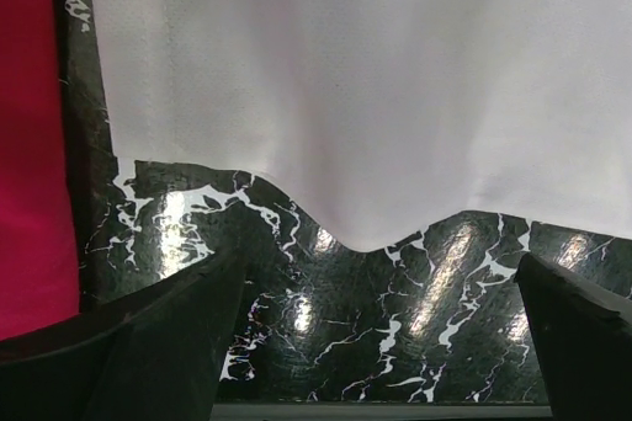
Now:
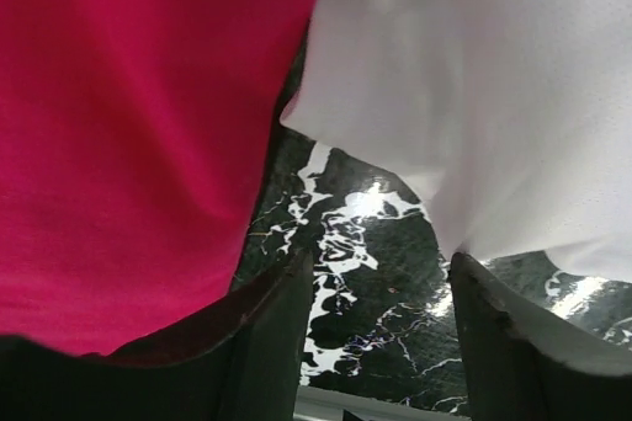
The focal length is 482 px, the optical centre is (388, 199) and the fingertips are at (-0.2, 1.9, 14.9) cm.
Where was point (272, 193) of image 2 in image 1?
[98, 205]
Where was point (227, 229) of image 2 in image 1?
[34, 239]
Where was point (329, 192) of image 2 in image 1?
[149, 196]
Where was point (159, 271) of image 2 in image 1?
out of view
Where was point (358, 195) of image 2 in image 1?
[176, 193]
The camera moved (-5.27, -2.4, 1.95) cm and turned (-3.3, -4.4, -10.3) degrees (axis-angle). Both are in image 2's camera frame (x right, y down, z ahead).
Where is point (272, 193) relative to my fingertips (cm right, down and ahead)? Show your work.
Same point in image 1: (98, 205)
Lens distortion: small
With the camera's turn undone = (98, 205) rotated by (3.3, 4.4, 10.3) degrees = (151, 131)
Shift in x = 151 − 272 = -121 px
Pixels from centre = 151 − 388 = -237 px
Depth = (focal length × move right − pixels from centre × move ahead) / shift = (482 × (-5.27) − (-237) × 1.95) / (-121) = (-2540.14 − (-462.15)) / (-121) = -2077.99 / (-121) = 17.2 cm
Right of the camera = (x − centre x) × depth / focal length = (272 − 388) × 17.2 / 482 = -4.1 cm
Down from the camera = (y − centre y) × depth / focal length = (193 − 199) × 17.2 / 482 = -0.2 cm
Offset = (right, down, depth) − fingertips = (-4.1, -0.2, 17.2) − (-0.2, 1.9, 14.9) = (-3.9, -2.1, 2.3) cm
Between the fingers? no
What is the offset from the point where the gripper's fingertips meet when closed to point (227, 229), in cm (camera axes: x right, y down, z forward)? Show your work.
Same point in image 1: (34, 239)
Lens distortion: small
With the camera's turn undone = (34, 239) rotated by (3.3, 4.4, 10.3) degrees = (89, 153)
Shift in x = 89 − 227 = -138 px
Pixels from centre = 89 − 388 = -299 px
Depth = (focal length × move right − pixels from centre × move ahead) / shift = (482 × (-5.27) − (-299) × 1.95) / (-138) = (-2540.14 − (-583.05)) / (-138) = -1957.09 / (-138) = 14.2 cm
Right of the camera = (x − centre x) × depth / focal length = (227 − 388) × 14.2 / 482 = -4.7 cm
Down from the camera = (y − centre y) × depth / focal length = (229 − 199) × 14.2 / 482 = 0.9 cm
Offset = (right, down, depth) − fingertips = (-4.7, 0.9, 14.2) − (-0.2, 1.9, 14.9) = (-4.5, -1.0, -0.7) cm
Between the fingers? maybe
